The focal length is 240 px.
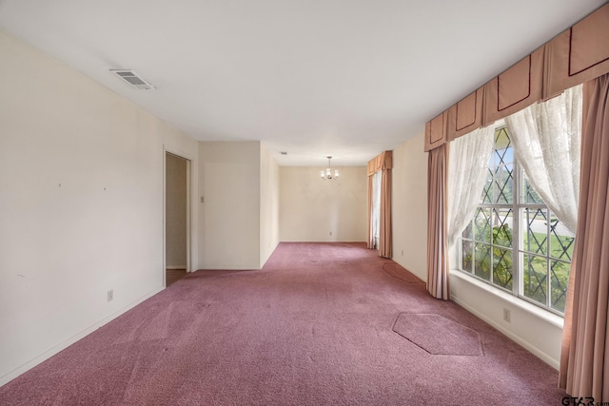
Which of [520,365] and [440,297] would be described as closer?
[520,365]

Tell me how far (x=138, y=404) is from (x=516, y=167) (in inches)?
150

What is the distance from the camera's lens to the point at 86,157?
7.80 ft

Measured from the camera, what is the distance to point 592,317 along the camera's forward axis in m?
1.44

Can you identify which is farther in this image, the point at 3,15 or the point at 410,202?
the point at 410,202

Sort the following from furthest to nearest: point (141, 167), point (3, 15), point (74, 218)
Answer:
1. point (141, 167)
2. point (74, 218)
3. point (3, 15)

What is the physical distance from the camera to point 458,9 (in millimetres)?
1489

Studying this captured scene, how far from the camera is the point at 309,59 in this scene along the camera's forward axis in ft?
6.63

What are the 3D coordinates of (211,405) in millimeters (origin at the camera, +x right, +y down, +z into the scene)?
(-601, 1313, 1540)

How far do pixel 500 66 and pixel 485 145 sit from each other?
2.82 feet

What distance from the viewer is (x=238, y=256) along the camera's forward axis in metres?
4.75

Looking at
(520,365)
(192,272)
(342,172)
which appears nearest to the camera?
(520,365)

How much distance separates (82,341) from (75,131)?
200 cm

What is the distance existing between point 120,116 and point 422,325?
13.6 ft

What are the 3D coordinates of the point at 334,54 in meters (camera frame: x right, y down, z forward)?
(0.25, -1.22, 1.96)

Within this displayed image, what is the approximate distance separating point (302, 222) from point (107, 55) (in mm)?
6564

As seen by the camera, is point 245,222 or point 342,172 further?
point 342,172

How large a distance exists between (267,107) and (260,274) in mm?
2939

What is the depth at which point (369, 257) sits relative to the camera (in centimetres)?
588

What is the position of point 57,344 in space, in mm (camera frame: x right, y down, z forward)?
(-2157, 1239, 2076)

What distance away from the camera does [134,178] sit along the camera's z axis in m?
3.02

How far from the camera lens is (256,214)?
4.72 metres

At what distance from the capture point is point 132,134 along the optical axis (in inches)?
118
